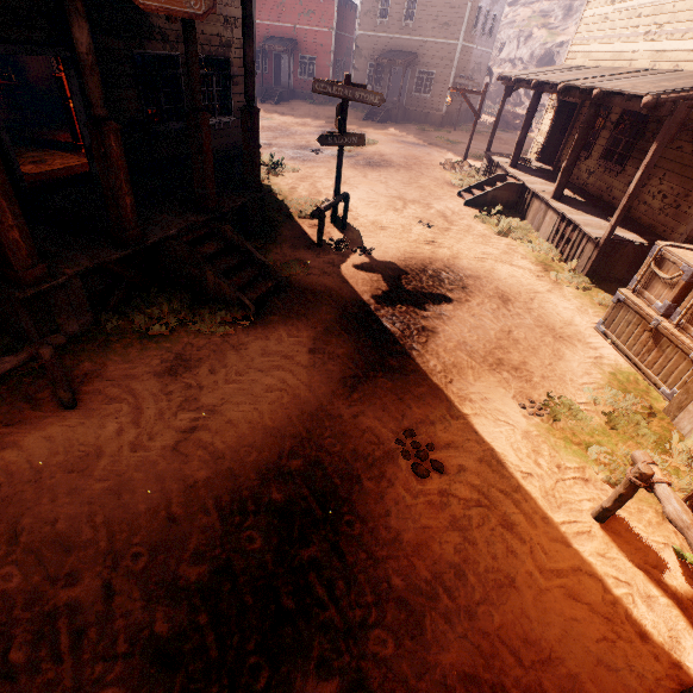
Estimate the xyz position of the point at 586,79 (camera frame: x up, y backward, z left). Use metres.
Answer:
(7.19, -10.45, -6.44)

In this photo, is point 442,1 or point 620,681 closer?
point 620,681

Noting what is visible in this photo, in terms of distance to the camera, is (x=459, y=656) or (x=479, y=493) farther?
(x=479, y=493)

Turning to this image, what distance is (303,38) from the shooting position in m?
29.2

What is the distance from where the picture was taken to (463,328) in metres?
7.07

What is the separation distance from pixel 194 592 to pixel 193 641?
351mm

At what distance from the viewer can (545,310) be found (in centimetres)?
800

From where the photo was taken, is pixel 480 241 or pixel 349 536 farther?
pixel 480 241

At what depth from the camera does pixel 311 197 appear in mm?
12190

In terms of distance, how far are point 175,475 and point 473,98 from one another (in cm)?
3736

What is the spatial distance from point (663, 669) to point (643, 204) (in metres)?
10.8

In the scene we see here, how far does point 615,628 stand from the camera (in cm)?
344

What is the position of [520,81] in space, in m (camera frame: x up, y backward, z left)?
(9.39, -13.69, -6.16)

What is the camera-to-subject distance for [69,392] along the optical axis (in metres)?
4.41

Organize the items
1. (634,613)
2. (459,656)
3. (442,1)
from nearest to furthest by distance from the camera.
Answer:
(459,656) < (634,613) < (442,1)

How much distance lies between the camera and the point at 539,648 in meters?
3.24

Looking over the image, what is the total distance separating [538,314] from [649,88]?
16.5 feet

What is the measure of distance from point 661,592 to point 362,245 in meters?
8.03

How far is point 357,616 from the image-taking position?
3242 millimetres

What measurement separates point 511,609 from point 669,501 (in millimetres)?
1713

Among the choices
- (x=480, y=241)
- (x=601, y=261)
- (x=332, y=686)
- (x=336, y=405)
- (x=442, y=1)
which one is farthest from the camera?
(x=442, y=1)

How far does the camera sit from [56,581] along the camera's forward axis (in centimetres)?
313

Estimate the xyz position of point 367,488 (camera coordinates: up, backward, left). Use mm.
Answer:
(-1567, -4205, -223)
